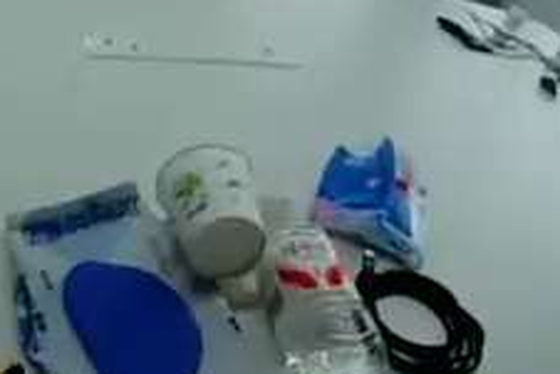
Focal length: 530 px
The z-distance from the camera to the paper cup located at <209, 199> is thirty-three centimetres.
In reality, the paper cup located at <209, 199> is six centimetres wide.
